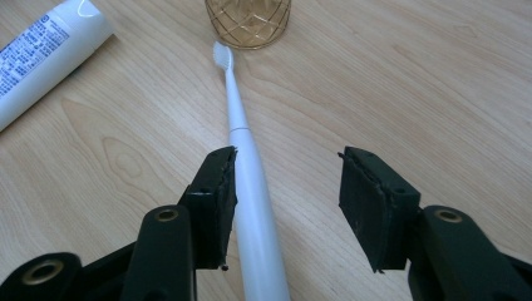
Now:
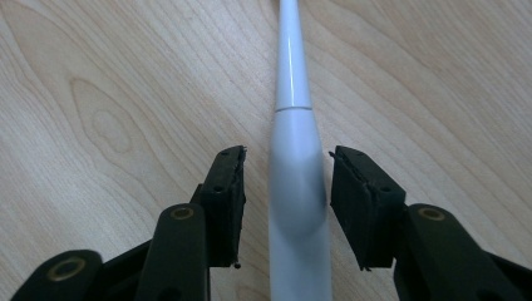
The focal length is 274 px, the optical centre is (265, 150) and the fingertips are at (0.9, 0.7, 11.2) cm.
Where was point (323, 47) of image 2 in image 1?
[255, 101]
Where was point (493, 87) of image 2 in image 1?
[356, 108]
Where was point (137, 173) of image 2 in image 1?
[145, 188]
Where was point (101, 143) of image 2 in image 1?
[121, 173]
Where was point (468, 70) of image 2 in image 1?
[340, 102]
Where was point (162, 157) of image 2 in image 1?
[161, 175]
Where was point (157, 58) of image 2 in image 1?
[157, 119]
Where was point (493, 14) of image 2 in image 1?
[346, 73]
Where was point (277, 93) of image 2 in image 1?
[229, 123]
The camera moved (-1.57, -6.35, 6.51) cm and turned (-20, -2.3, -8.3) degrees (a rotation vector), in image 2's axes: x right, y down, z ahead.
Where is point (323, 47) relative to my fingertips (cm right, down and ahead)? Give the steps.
Same point in image 1: (255, 101)
Lens distortion: small
Corrected for the turn = (255, 101) rotated by (20, 2.3, 8.3) degrees = (281, -9)
Shift in y = -9 − 47 = -56 px
Pixels from centre = -9 − 150 = -159 px
Depth = (focal length × move down − pixels from centre × move ahead) ÷ shift = (274 × (-6.35) − (-159) × 6.51) ÷ (-56) = (-1739.9 − (-1035.09)) ÷ (-56) = -704.81 ÷ (-56) = 12.6 cm
Right of the camera = (x − centre x) × depth ÷ focal length = (323 − 265) × 12.6 ÷ 274 = 2.7 cm
Down from the camera = (y − centre y) × depth ÷ focal length = (47 − 150) × 12.6 ÷ 274 = -4.7 cm
From the fingertips = (right, down, depth) − fingertips = (2.7, -4.7, 12.6) − (0.9, 0.7, 11.2) = (1.8, -5.4, 1.4) cm
Between the fingers? no
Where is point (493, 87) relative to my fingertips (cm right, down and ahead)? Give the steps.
Same point in image 1: (356, 108)
Lens distortion: small
Corrected for the turn = (356, 108) rotated by (20, 2.3, 8.3) degrees = (393, 16)
Shift in x = 393 − 493 = -100 px
Pixels from centre = 393 − 265 = 128 px
Depth = (focal length × move right − pixels from centre × move ahead) ÷ shift = (274 × (-1.57) − 128 × 6.51) ÷ (-100) = (-430.18 − 833.28) ÷ (-100) = -1263.46 ÷ (-100) = 12.6 cm
Right of the camera = (x − centre x) × depth ÷ focal length = (493 − 265) × 12.6 ÷ 274 = 10.5 cm
Down from the camera = (y − centre y) × depth ÷ focal length = (87 − 150) × 12.6 ÷ 274 = -2.9 cm
From the fingertips = (right, down, depth) − fingertips = (10.5, -2.9, 12.6) − (0.9, 0.7, 11.2) = (9.6, -3.6, 1.4) cm
Between the fingers? no
